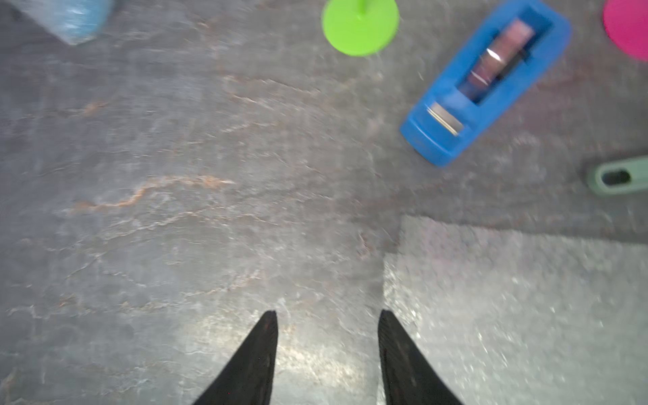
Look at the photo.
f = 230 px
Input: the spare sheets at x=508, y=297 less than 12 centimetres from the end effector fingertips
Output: No
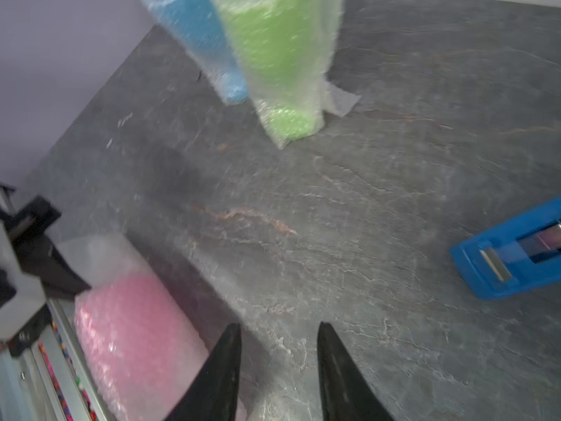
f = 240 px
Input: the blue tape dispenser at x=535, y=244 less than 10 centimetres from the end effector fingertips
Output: No
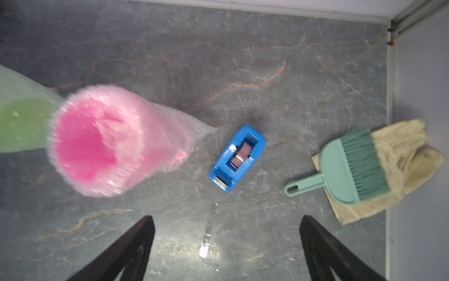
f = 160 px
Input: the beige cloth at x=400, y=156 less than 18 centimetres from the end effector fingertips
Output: No
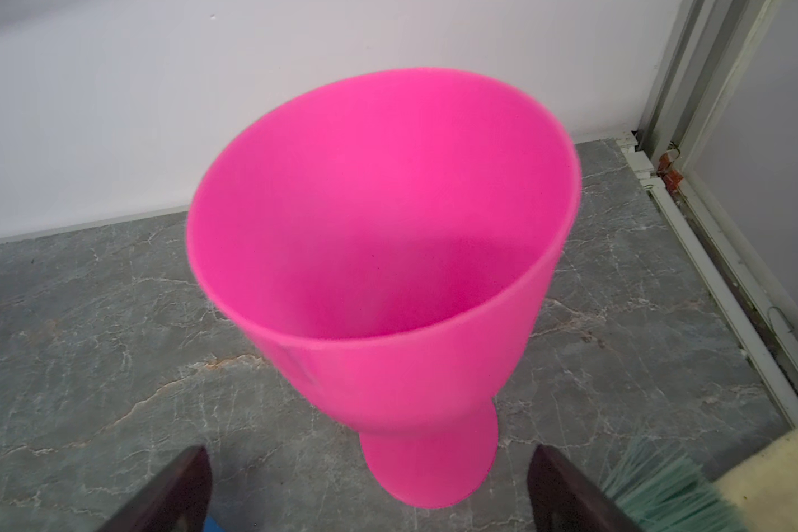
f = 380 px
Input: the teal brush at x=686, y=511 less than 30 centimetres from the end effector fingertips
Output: Yes
